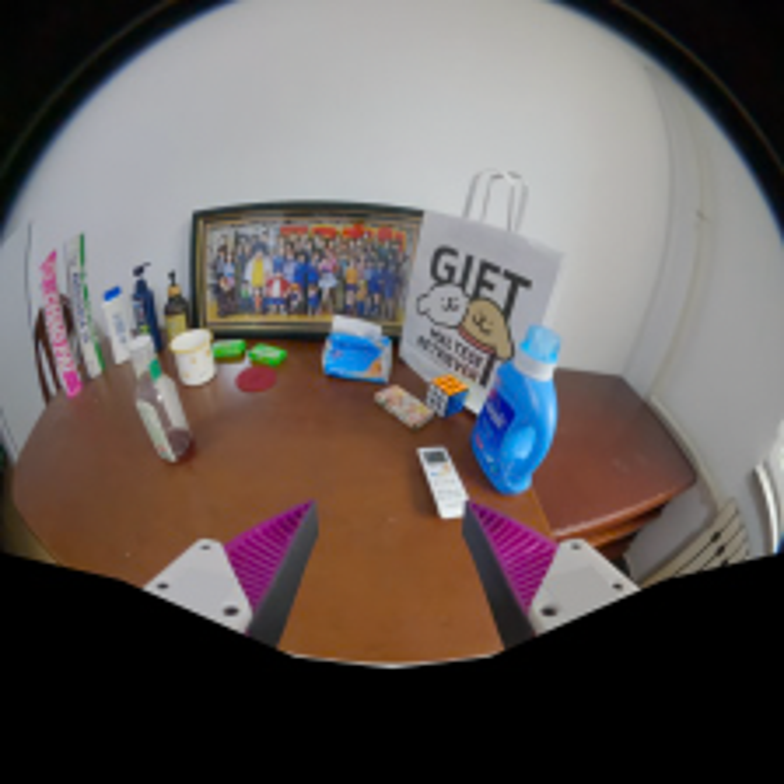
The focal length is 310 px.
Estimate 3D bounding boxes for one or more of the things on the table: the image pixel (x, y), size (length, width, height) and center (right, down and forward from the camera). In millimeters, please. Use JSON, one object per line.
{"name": "white remote control", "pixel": [449, 495], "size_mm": [127, 51, 21], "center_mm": [74, 131, 431]}

